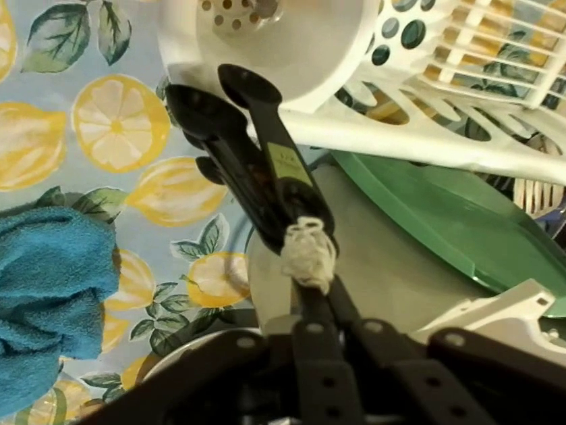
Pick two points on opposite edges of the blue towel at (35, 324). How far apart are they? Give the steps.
Physical span ≈ 15.5 cm
Endpoints: (7, 217), (52, 385)
Span in the image = √((52 − 7)² + (385 − 217)²) = 174 px
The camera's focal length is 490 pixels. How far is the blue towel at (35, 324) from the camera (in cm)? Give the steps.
Distance from the camera = focal length × physical span / span in the image = 490 × 15.5 / 174 = 43.6 cm
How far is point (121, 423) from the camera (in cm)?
9.3
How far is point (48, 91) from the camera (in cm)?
36.1
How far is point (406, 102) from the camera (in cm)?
38.4
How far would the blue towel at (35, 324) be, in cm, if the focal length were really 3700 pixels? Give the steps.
Distance from the camera = focal length × physical span / span in the image = 3700 × 15.5 / 174 = 329.6 cm
